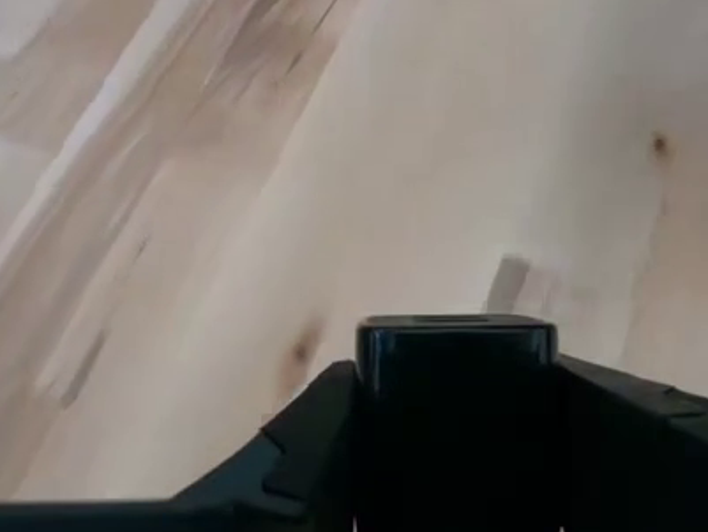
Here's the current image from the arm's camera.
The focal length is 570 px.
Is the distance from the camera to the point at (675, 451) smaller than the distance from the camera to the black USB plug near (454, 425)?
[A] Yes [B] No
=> [A]
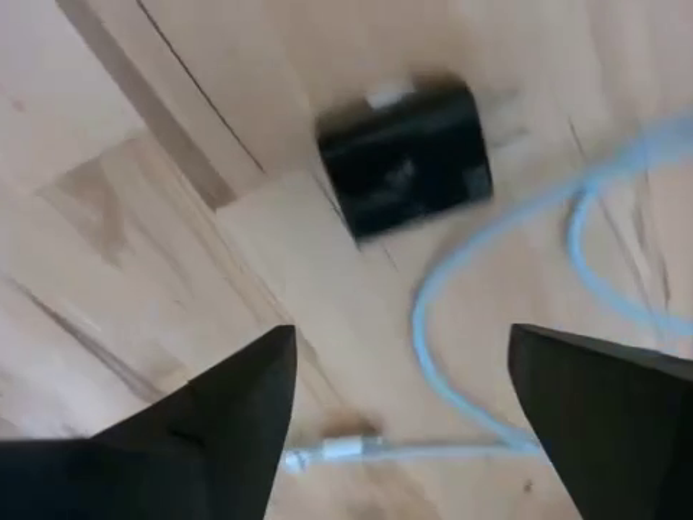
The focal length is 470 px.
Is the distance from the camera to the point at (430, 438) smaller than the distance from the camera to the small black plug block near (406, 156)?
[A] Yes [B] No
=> [B]
